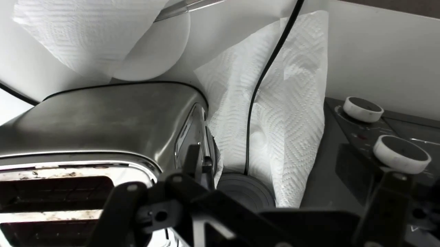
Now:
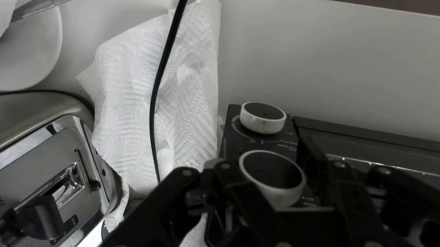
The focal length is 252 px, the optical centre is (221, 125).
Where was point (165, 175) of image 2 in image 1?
[252, 154]
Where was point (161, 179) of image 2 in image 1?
[250, 157]
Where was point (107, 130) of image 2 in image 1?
[222, 116]
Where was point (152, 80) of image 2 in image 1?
[257, 75]
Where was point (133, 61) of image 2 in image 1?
[247, 59]
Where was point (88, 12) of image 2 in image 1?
[210, 16]
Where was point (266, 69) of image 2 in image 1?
[351, 68]
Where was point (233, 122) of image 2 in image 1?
[337, 112]
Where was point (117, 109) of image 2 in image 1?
[230, 99]
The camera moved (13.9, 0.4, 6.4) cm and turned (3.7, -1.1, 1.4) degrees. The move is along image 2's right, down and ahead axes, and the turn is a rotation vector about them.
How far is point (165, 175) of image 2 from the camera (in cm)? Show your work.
Match in image 1: (252, 154)
Lens distortion: small
With the camera's turn undone = (252, 154) rotated by (-3.7, 1.1, -1.4) degrees = (258, 170)
Disparity in x = 258 - 165 = 93 px
Pixels from centre = 258 - 221 = 37 px
Depth = (focal length * move right - pixels from centre * move ahead) / disparity = (252 * 13.9 - 37 * 6.4) / 93 = (3502.8 - 236.8) / 93 = 3266 / 93 = 35.1 cm
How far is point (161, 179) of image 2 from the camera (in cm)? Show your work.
Match in image 1: (250, 157)
Lens distortion: small
With the camera's turn undone = (250, 157) rotated by (-3.7, 1.1, -1.4) degrees = (256, 173)
Disparity in x = 256 - 161 = 95 px
Pixels from centre = 256 - 221 = 35 px
Depth = (focal length * move right - pixels from centre * move ahead) / disparity = (252 * 13.9 - 35 * 6.4) / 95 = (3502.8 - 224) / 95 = 3278.8 / 95 = 34.5 cm
